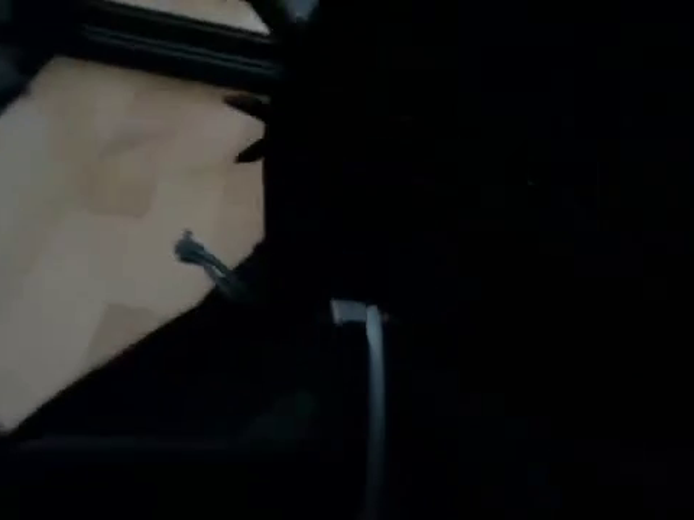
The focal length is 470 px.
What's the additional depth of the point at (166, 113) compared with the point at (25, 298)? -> The range offset of the point at (166, 113) beyond the point at (25, 298) is 124 millimetres.
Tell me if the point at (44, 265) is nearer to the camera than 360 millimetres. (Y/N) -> Y.
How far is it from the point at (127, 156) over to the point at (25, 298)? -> The real-world distance between the point at (127, 156) and the point at (25, 298) is approximately 125 millimetres.
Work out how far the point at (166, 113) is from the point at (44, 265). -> The vector from the point at (166, 113) to the point at (44, 265) has a length of 161 millimetres.
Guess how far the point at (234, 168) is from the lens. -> Along the camera's viewing axis, the point at (234, 168) is 333 millimetres out.
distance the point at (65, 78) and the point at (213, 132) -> A string stretched from the point at (65, 78) to the point at (213, 132) would measure 124 millimetres.
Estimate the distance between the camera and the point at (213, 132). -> The distance from the camera to the point at (213, 132) is 352 millimetres.
